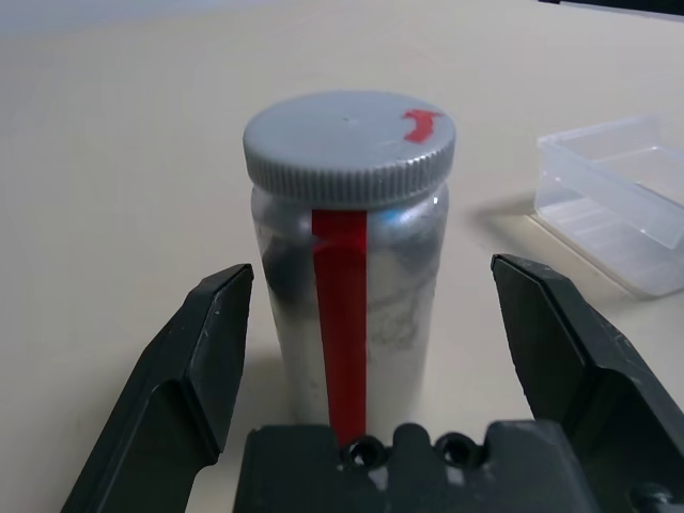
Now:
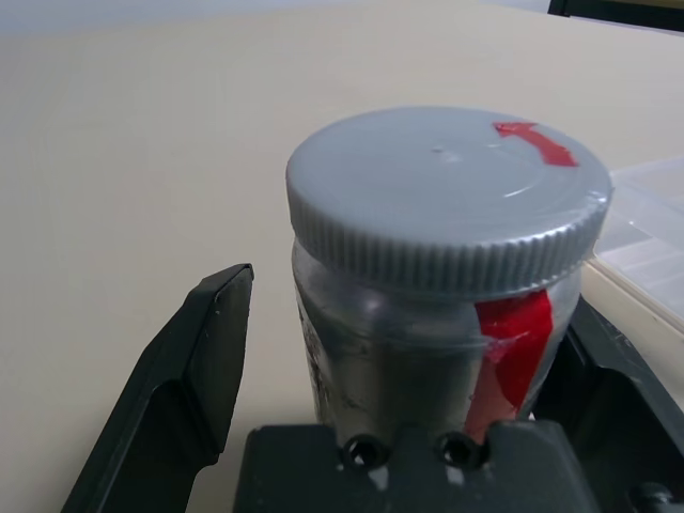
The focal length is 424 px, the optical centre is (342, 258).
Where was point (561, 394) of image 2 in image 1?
on the gripper
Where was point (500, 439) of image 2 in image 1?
on the gripper
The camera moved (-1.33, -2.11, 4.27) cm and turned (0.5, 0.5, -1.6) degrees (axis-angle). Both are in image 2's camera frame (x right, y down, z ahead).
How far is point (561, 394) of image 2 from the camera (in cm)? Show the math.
In image 1: it moves with the camera, so can't triangulate
Estimated depth: about 8.5 cm
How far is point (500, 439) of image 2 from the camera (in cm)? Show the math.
In image 1: it moves with the camera, so can't triangulate
Estimated depth: about 6.1 cm
